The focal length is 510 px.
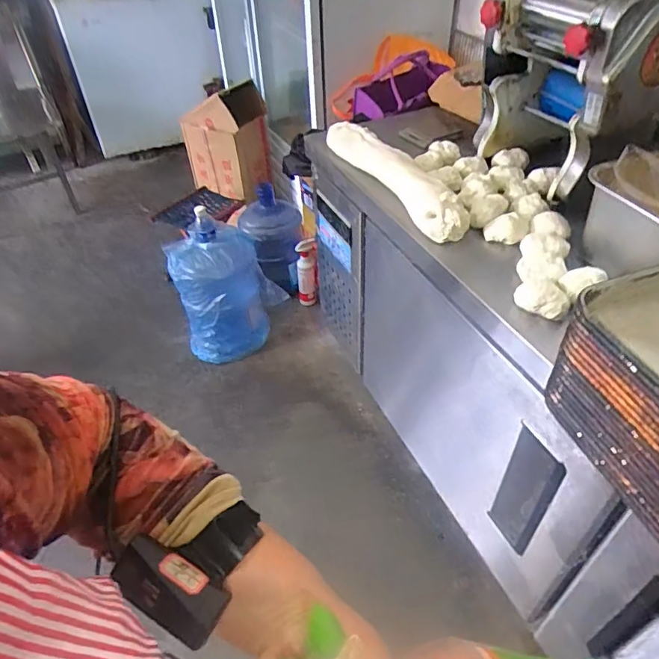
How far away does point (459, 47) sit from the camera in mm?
1886

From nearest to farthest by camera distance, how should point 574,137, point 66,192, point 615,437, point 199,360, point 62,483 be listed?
point 62,483, point 615,437, point 574,137, point 199,360, point 66,192

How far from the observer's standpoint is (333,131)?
4.172ft

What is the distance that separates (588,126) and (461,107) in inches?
24.64

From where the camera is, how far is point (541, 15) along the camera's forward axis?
94.6 cm

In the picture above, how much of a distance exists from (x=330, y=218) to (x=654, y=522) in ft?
3.351

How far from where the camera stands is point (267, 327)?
1912 mm

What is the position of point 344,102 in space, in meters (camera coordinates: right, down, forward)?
(0.050, -0.785, 1.773)

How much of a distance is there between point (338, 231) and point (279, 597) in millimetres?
1087

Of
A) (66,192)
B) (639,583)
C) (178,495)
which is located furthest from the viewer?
(66,192)

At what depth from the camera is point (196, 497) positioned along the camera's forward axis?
0.342 metres

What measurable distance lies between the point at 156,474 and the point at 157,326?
5.736 ft

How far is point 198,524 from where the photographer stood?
1.089ft

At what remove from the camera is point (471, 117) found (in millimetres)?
1428

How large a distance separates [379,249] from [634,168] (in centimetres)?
52.5

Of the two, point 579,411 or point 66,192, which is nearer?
point 579,411

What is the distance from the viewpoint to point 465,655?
36.6cm

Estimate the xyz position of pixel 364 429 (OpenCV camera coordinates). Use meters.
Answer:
(0.110, 0.316, 1.622)

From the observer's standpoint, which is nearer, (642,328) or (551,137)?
(642,328)

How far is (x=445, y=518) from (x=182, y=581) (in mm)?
1192

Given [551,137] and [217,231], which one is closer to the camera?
[551,137]

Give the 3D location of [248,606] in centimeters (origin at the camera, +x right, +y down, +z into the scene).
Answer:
(-5.1, 17.6, 32.5)

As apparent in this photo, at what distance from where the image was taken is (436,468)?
4.259 feet
